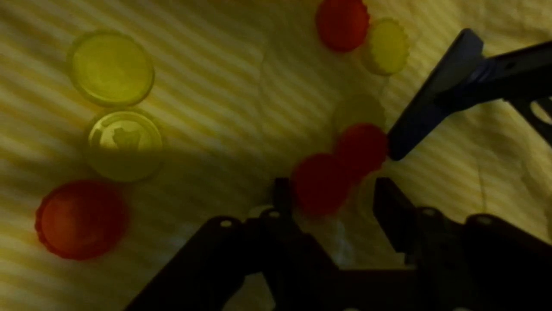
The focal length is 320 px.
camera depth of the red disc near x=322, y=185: 0.16m.
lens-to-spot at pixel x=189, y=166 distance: 0.15m.
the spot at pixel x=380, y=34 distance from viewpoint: 0.18m.
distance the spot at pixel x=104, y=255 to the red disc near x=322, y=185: 0.10m.
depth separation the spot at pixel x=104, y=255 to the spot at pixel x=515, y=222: 0.07m.
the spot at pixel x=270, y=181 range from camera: 0.16m.
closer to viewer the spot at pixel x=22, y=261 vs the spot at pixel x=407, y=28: The spot at pixel x=22, y=261.
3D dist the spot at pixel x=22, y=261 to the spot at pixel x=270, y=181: 0.11m.
